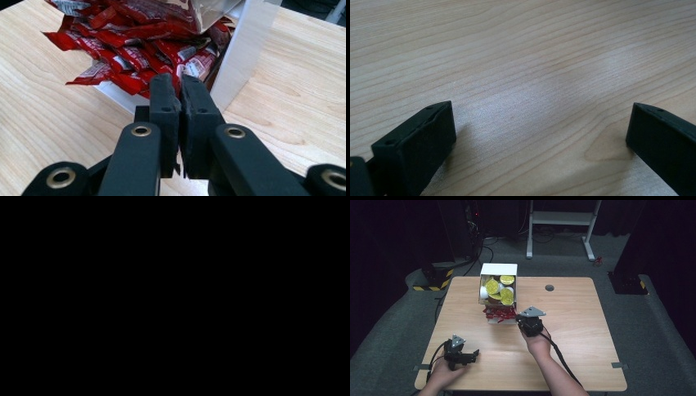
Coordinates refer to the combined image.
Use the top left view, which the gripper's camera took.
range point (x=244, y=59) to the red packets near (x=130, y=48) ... 0.102 m
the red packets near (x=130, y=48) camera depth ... 0.165 m
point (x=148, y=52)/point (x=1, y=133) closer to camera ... point (x=148, y=52)
